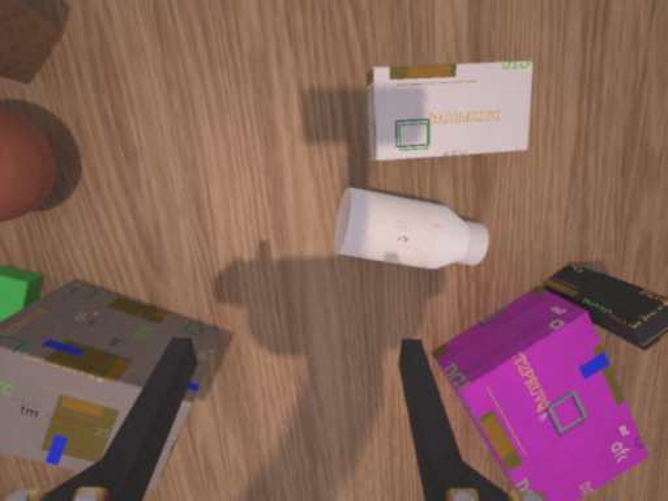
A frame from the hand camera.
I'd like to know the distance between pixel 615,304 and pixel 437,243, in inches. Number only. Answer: 5.0
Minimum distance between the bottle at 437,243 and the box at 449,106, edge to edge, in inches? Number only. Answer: 0.8
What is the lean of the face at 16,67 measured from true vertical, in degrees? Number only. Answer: 0
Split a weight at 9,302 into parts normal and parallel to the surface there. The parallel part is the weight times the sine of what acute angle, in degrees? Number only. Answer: 0
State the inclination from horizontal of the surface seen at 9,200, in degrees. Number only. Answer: 63
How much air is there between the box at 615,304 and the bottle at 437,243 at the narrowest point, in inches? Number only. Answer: 3.2
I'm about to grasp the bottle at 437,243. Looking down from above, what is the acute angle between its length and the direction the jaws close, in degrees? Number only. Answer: 11
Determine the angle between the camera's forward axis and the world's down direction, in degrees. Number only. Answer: 16
